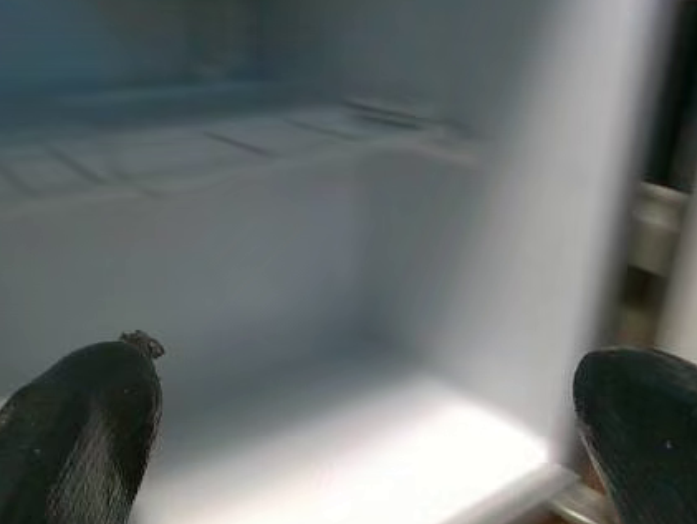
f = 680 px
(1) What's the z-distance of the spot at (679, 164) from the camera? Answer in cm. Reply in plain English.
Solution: Somewhere near 31.5 cm.
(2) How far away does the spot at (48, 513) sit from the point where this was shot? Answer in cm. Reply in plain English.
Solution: It's about 6.0 cm away.
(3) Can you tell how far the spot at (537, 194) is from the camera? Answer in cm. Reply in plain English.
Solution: Approximately 37.1 cm.
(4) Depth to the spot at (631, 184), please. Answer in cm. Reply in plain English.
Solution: Approximately 33.3 cm.
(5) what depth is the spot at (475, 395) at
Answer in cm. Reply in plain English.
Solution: It's about 44.1 cm away.
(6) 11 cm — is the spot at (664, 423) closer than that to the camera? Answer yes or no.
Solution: yes
